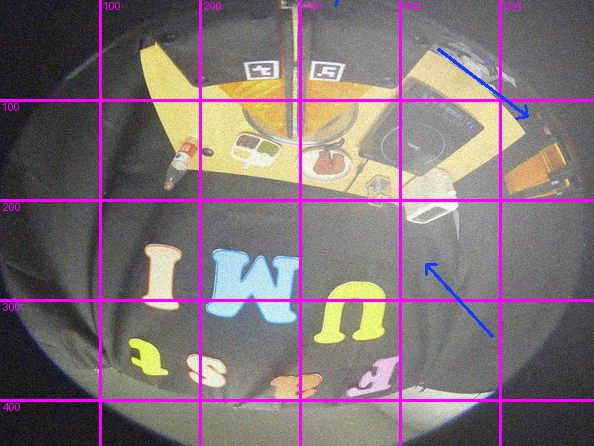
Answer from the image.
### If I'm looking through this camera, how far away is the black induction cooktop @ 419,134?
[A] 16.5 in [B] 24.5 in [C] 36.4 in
A

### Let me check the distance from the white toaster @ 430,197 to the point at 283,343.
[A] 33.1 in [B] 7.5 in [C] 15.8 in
A

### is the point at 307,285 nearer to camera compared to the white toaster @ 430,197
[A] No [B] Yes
A

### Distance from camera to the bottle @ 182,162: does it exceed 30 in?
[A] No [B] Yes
A

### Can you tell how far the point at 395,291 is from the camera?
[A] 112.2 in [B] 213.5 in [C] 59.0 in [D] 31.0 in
D

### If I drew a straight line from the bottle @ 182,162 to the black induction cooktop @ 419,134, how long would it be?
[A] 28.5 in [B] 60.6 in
A

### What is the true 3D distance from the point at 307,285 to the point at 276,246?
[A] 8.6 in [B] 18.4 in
A

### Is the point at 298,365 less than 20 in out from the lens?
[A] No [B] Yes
A

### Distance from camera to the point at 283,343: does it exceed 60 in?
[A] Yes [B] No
B

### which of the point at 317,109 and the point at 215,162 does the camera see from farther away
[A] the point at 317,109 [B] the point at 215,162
B

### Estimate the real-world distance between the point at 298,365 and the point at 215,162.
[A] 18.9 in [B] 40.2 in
B

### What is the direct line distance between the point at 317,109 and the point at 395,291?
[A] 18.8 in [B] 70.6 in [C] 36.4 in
C

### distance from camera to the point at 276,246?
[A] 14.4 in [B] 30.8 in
B

